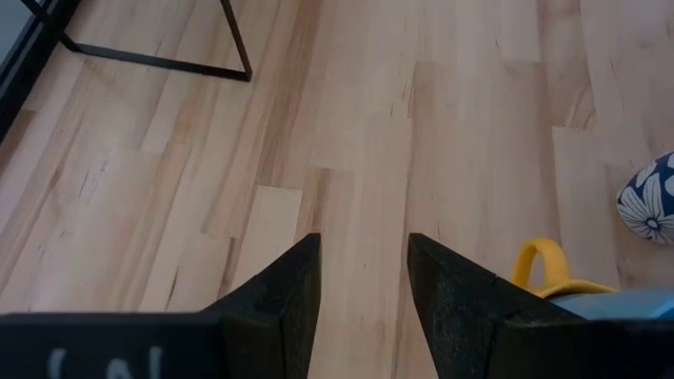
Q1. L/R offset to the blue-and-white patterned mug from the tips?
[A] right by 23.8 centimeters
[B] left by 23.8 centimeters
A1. A

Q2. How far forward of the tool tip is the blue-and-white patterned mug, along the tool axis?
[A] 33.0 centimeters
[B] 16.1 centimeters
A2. B

